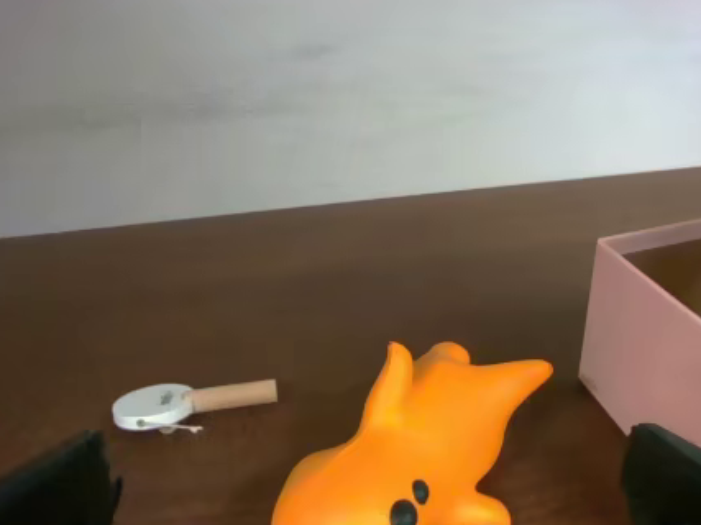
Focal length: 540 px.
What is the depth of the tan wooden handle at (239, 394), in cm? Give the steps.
Physical span ~ 5.3 cm
Endpoints: (191, 401), (276, 390)
Apparent span = sqrt((276 - 191)**2 + (401 - 390)**2) = 86 px
Depth = focal length * physical span / apparent span = 540 * 5.3 / 86 = 33.3 cm
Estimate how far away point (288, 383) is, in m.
0.365
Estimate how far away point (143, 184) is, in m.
0.601
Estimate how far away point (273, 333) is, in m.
0.416
